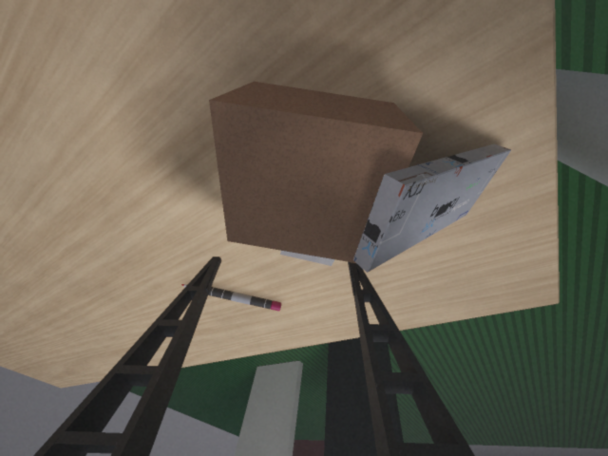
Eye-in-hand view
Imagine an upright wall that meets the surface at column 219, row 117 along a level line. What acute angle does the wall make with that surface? 90°.
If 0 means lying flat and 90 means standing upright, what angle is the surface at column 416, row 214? 42°.
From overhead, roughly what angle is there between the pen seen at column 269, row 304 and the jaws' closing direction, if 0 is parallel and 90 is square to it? 12°.
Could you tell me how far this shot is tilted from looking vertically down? 39°.
